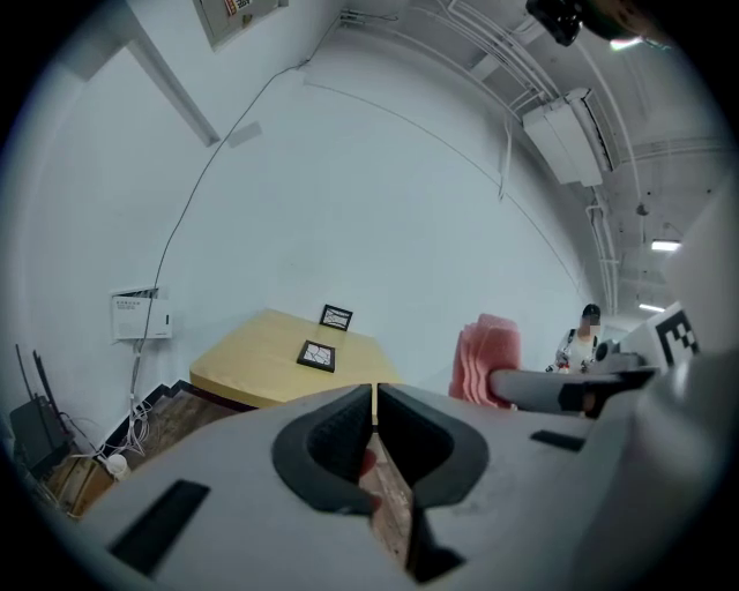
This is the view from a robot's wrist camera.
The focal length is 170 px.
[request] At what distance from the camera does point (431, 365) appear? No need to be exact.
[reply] approx. 108 cm
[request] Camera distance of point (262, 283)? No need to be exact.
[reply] approx. 79 cm
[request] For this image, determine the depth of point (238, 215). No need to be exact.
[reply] approx. 71 cm
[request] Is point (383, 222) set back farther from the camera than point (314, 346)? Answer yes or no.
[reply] yes
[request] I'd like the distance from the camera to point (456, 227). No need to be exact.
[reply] approx. 100 cm
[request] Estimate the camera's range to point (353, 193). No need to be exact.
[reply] approx. 84 cm
